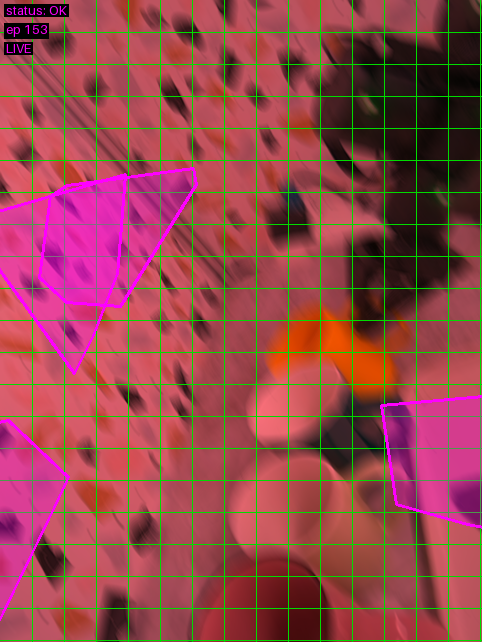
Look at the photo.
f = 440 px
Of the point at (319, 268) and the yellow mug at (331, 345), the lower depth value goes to the yellow mug at (331, 345).
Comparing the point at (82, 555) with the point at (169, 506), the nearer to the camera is the point at (82, 555).
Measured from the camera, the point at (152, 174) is 86.3 cm away.
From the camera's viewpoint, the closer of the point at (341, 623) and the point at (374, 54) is the point at (341, 623).
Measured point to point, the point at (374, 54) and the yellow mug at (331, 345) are 22.3 cm apart.
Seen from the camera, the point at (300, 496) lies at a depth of 34.4 cm.
